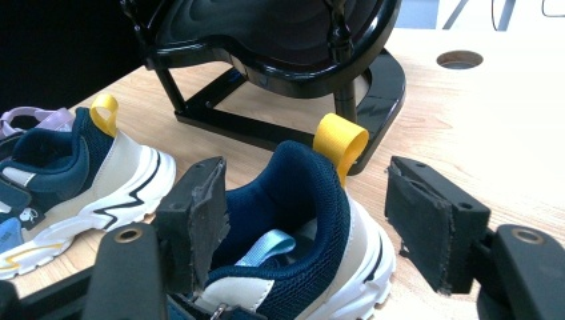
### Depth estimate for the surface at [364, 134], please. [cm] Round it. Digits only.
13

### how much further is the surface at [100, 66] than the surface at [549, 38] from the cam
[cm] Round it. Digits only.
29

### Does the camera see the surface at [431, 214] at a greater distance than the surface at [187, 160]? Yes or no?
no

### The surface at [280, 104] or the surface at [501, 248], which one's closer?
surface at [501, 248]

